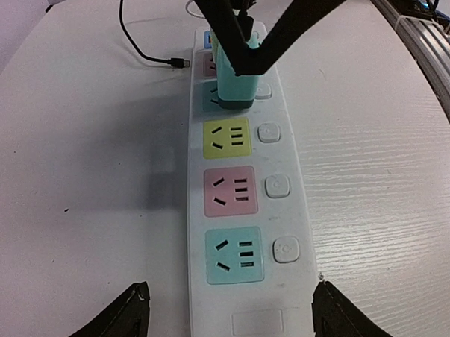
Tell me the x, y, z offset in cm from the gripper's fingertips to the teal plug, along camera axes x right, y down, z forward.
(0.4, -10.9, 8.7)
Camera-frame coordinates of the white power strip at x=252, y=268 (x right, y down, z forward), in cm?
(1.2, 5.9, 14.1)
